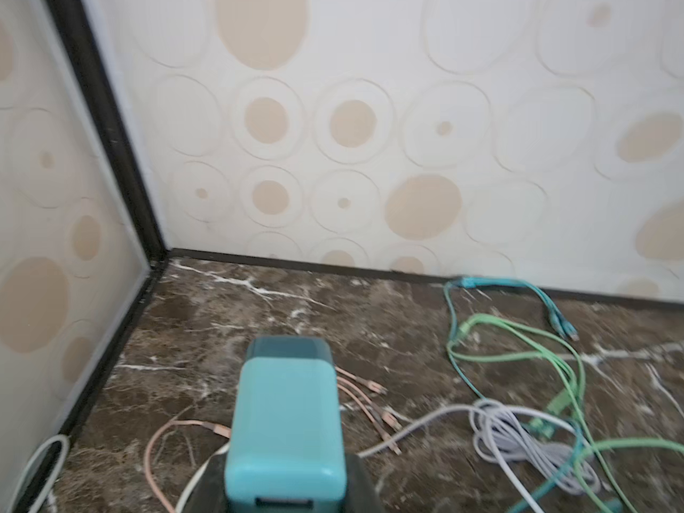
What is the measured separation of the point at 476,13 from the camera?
0.398 m

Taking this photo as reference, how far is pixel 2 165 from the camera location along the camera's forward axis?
1.036ft

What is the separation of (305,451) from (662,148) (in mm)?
576

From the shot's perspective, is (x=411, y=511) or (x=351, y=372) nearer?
(x=411, y=511)

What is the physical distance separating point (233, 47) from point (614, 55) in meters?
0.402

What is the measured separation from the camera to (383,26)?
0.404m

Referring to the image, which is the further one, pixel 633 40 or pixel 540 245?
pixel 540 245

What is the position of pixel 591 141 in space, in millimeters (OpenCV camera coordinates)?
(287, -126, 485)

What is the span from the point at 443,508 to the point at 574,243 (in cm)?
40.0

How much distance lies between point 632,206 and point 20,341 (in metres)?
0.770

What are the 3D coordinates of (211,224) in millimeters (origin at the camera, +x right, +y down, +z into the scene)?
(-222, -51, 579)

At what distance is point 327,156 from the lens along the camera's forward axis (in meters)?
0.501

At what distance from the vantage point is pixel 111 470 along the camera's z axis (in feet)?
1.122

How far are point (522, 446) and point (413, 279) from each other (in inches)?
9.76

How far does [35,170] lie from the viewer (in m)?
0.357

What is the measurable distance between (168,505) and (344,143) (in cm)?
44.3

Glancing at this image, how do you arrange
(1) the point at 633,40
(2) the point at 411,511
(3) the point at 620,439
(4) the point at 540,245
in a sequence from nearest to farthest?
(2) the point at 411,511
(1) the point at 633,40
(3) the point at 620,439
(4) the point at 540,245

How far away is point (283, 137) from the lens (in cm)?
48.5

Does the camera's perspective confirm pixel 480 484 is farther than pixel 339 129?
No

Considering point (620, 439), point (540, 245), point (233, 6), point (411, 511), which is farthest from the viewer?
point (540, 245)

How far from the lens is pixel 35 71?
0.350 meters

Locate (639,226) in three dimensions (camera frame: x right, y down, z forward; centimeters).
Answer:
(39.1, -3.6, 55.8)

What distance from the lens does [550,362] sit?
1.646ft
